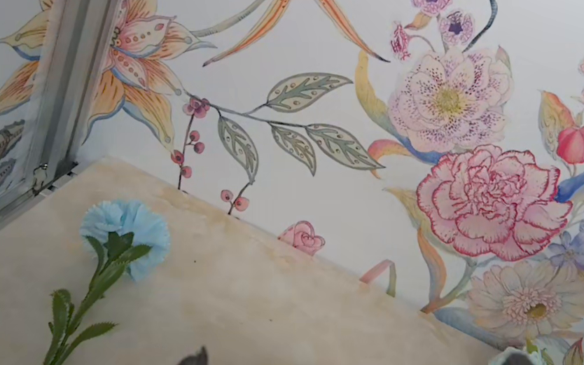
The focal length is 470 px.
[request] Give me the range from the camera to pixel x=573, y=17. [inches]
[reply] 15.5 in.
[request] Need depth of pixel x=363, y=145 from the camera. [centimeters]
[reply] 49.0 cm.
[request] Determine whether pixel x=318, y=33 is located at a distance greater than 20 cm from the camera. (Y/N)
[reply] Y.
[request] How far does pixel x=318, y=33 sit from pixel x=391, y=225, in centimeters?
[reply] 21.2 cm.
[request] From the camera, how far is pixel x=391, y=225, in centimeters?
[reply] 52.2 cm.
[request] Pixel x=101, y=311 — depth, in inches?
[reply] 15.9 in.
